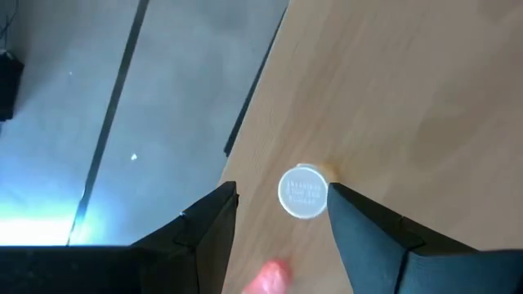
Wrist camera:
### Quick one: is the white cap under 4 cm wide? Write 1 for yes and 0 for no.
1

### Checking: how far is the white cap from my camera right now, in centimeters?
13.1

